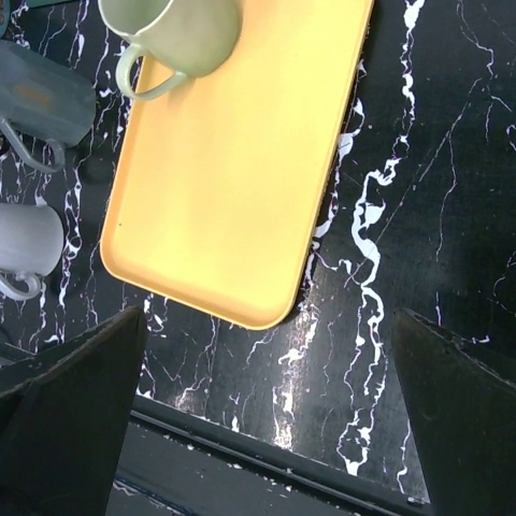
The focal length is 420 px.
Work out the vector from the gripper's fingertips to the pale green mug, giving x, y, z in millimeters along the camera axes x forward, y right, z up.
(187, -64, 203)
